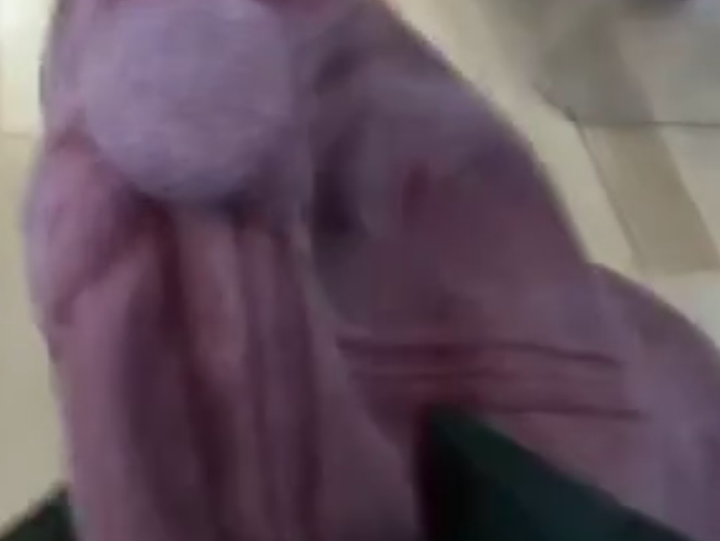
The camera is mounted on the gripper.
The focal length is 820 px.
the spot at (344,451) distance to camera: 83 mm
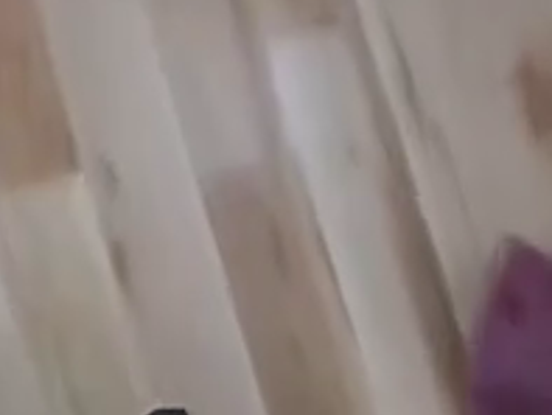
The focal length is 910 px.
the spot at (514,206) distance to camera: 395 mm
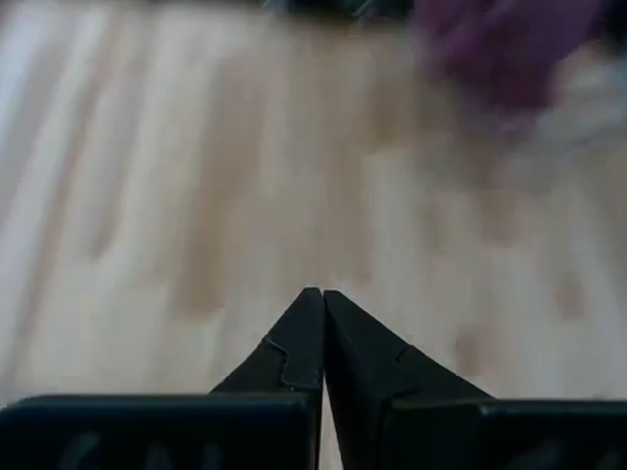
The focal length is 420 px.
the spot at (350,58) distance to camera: 513 mm
